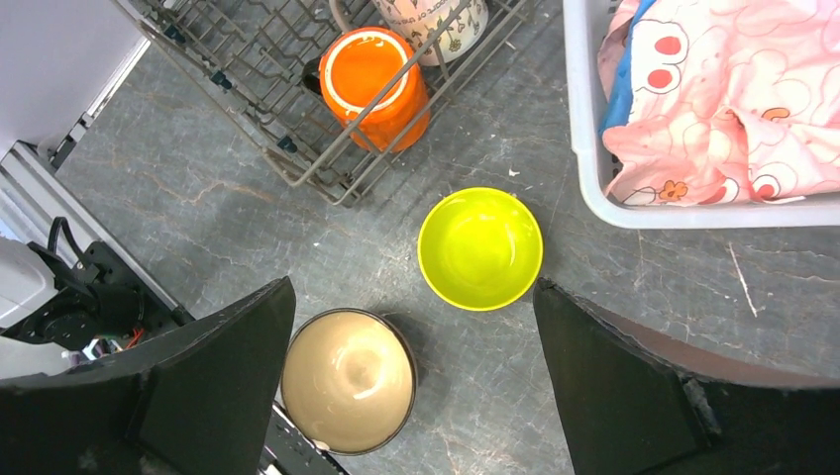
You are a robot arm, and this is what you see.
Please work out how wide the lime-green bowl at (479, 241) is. 11.3 cm
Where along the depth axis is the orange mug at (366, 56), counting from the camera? 35.1 cm
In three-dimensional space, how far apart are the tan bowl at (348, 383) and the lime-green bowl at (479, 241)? 19.8 cm
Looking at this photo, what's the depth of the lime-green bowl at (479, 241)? 42.9 cm
